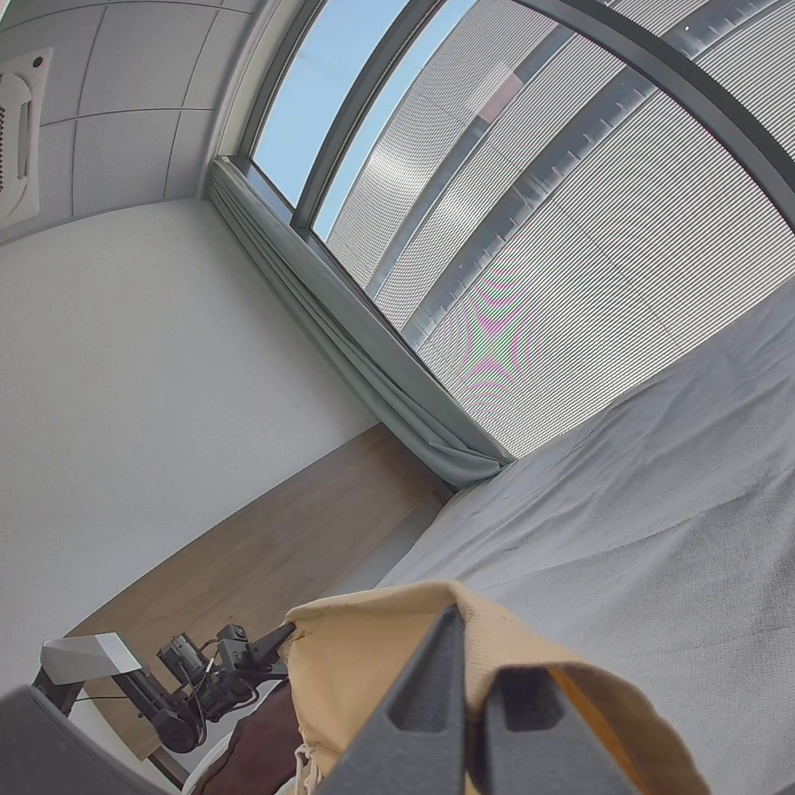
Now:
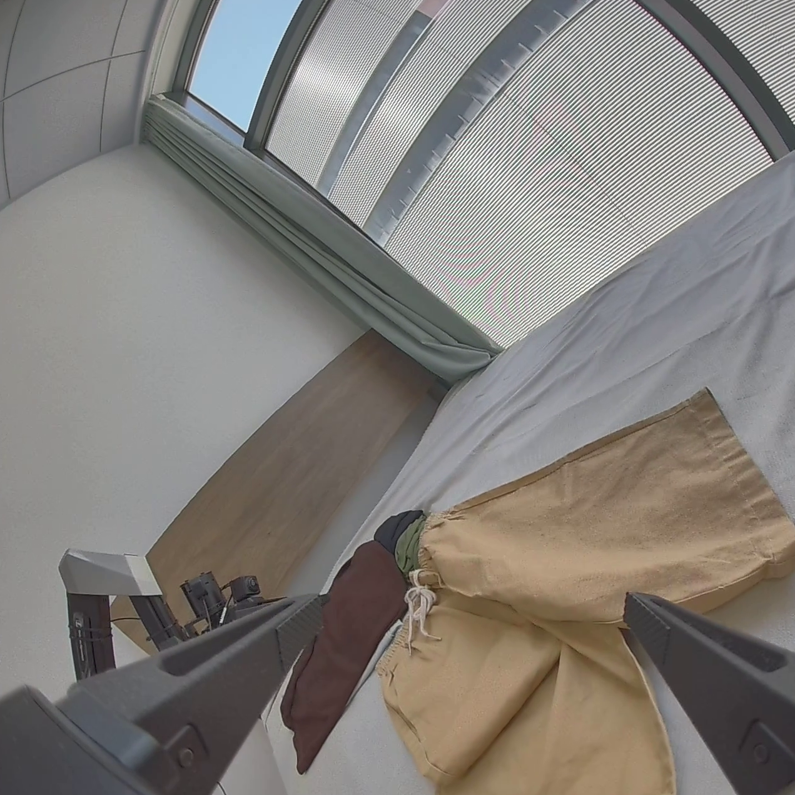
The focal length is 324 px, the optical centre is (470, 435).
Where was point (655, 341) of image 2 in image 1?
[665, 494]
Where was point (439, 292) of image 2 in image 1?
[455, 393]
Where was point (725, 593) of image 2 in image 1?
out of view
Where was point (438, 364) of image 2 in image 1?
[444, 468]
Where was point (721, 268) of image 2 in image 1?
[756, 396]
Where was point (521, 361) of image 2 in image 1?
[524, 480]
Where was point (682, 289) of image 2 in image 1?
[707, 422]
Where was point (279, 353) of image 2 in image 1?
[285, 432]
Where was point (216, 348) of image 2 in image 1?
[225, 416]
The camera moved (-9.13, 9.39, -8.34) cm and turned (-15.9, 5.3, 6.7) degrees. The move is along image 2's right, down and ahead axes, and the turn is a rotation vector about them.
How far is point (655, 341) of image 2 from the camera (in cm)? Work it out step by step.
Same point in image 1: (665, 494)
Lens distortion: too large to triangulate
Depth ≈ 46.5 cm
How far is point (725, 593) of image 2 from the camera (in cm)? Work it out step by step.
Same point in image 1: out of view, so can't triangulate
Depth ≈ 15.2 cm
